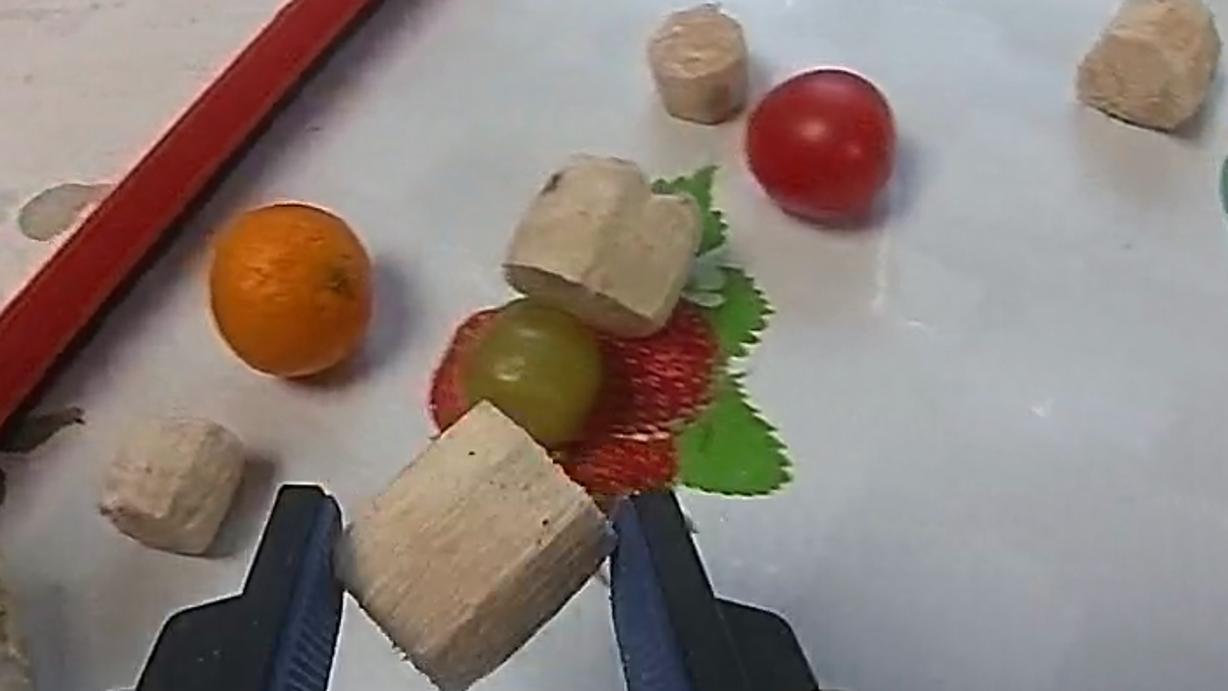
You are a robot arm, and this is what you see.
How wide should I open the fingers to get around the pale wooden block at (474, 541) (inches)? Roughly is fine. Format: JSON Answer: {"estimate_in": 1}
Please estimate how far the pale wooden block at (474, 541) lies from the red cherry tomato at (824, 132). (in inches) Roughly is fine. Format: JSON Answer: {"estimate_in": 5}
